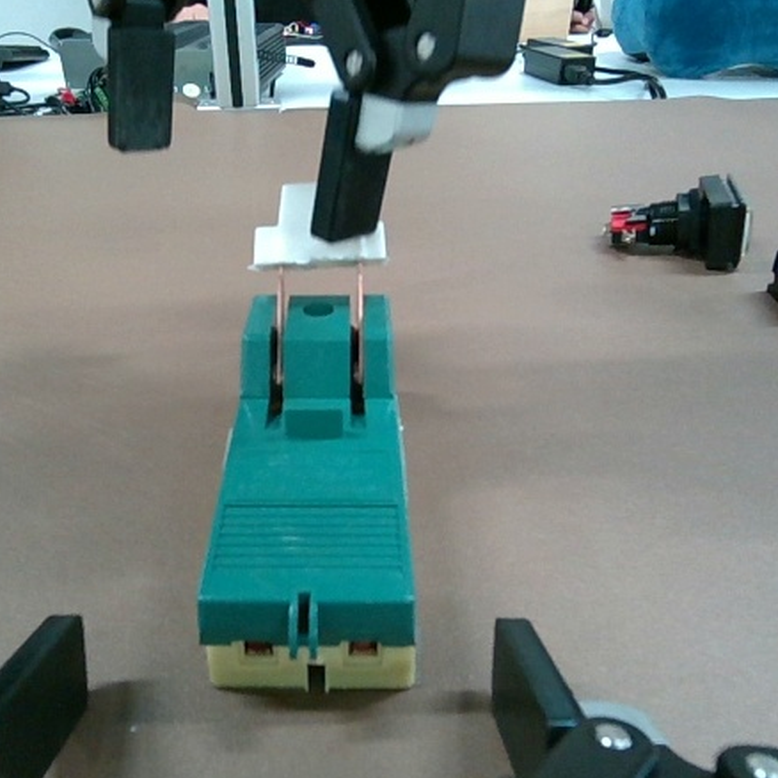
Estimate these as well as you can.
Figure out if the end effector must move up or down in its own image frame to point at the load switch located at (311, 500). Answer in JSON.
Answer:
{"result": "up"}
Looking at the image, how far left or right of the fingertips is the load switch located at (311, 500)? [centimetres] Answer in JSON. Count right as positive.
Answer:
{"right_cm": 0.6}
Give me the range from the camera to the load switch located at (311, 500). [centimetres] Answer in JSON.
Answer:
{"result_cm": 15.5}
